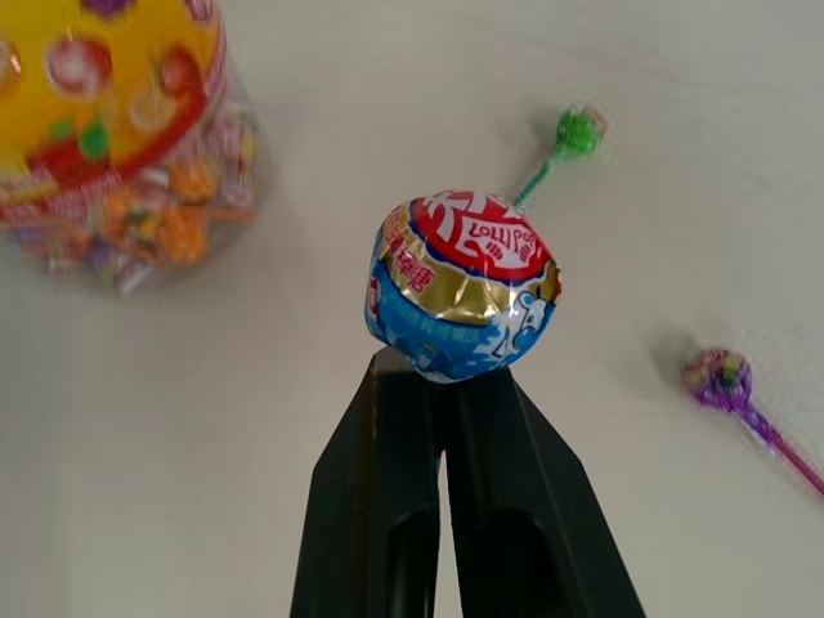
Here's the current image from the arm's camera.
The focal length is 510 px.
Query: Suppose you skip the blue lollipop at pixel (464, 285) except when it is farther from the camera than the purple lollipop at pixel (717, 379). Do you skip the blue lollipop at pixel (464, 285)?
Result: Yes
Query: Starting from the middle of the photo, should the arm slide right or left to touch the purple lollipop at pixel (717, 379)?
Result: Right
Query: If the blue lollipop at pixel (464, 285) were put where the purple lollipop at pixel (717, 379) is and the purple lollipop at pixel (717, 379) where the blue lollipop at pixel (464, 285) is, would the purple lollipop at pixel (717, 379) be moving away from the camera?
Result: No
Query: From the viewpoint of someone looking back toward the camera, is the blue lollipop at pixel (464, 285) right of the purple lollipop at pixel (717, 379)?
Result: Yes
